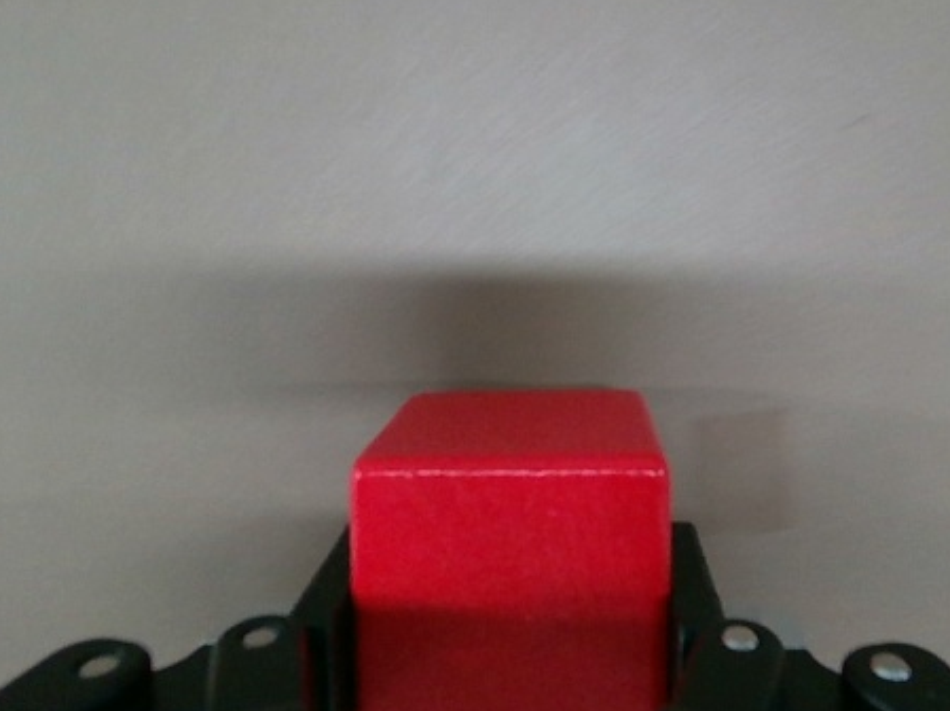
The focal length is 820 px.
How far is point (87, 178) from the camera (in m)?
0.191
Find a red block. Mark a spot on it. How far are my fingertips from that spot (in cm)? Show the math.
Where the fingertips would meet: pixel (520, 564), depth ≈ 16.4 cm
Red block: pixel (510, 511), depth ≈ 13.0 cm
Ahead = object depth - fingertip depth = 13.0 - 16.4 = -3.4 cm
Right of the fingertips ≈ 0.1 cm
Down from the fingertips ≈ -2.2 cm
Straight-line distance = √(ahead² + right² + down²) = √((-3.4)² + 0.1² + (-2.2)²) = 4.1 cm
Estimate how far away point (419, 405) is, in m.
0.175
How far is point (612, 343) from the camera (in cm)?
19.7
